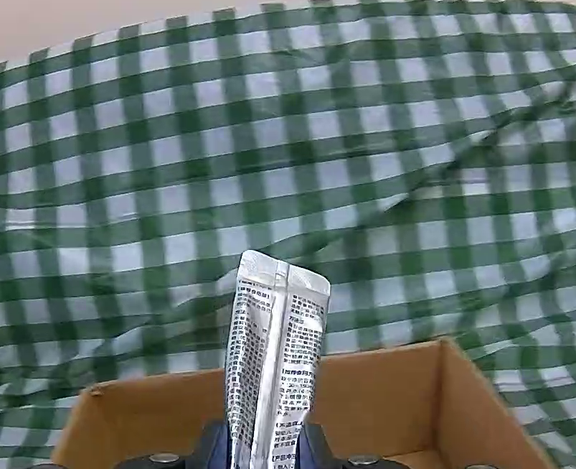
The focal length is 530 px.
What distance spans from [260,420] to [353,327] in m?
0.488

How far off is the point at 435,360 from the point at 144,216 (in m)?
0.366

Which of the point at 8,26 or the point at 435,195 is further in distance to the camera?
the point at 8,26

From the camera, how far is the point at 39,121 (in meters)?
0.604

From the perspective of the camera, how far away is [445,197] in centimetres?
61.1

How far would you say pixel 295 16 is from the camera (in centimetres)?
62.7

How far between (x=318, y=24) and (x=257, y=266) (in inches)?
22.14

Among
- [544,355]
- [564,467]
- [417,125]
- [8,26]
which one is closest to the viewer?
[564,467]

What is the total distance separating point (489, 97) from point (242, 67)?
0.981 feet

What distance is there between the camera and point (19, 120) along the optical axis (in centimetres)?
60.4

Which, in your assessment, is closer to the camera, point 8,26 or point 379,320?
point 379,320

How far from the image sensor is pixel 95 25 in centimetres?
72.1

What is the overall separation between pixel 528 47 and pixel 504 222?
0.792 feet

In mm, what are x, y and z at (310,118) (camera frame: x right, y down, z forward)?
(26, -134, 609)

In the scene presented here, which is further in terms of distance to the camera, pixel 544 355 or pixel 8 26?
pixel 8 26

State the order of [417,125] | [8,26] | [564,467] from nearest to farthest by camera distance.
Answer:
[564,467] < [417,125] < [8,26]

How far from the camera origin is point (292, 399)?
11.9 cm

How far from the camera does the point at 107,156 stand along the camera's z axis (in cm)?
60.5

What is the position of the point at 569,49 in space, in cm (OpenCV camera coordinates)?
(38.2, -26.3, 63.0)

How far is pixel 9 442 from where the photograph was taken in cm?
49.1

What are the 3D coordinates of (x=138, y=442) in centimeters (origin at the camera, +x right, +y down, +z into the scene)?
(-11.8, 16.1, 38.7)

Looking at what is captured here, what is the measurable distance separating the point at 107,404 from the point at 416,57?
1.702 ft

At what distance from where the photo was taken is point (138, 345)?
1.891 ft
